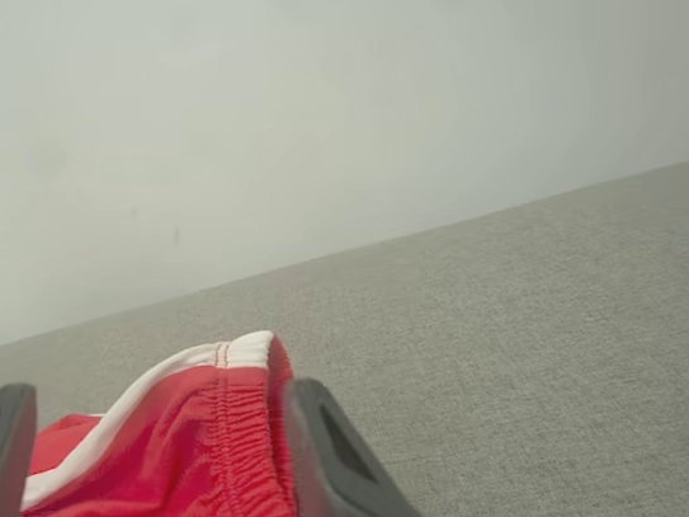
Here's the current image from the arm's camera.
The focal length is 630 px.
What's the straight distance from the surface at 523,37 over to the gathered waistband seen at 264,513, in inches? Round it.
21 in or so.
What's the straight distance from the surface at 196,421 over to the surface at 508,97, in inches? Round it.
20 in or so.
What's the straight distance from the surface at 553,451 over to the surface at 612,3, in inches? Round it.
19 in or so.
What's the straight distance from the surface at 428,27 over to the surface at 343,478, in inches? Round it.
22 in or so.
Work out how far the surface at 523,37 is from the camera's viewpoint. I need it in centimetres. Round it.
Approximately 61 cm.
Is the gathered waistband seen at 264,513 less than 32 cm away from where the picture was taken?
Yep
